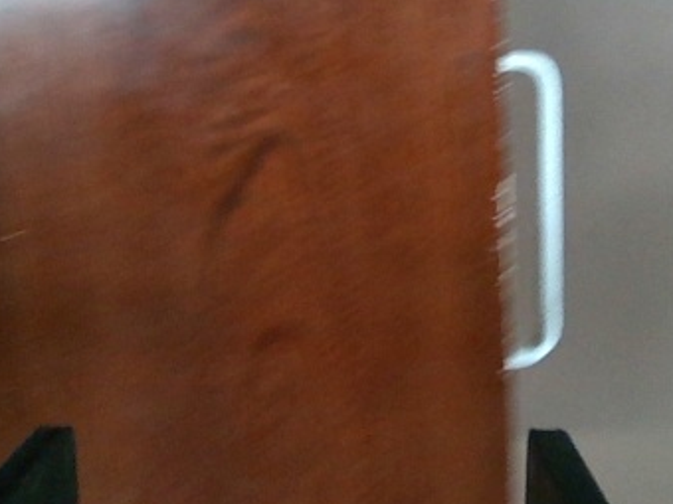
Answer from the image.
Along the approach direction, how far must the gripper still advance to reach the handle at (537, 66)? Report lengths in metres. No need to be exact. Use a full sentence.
In the pointing direction, the distance still to close between the jaws and the handle at (537, 66) is 0.22 metres.
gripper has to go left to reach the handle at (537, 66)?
No.
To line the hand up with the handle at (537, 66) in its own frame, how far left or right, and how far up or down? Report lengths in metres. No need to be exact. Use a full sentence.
It's 0.10 metres to the right and 0.10 metres up in the gripper's frame.
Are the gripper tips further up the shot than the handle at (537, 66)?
No.
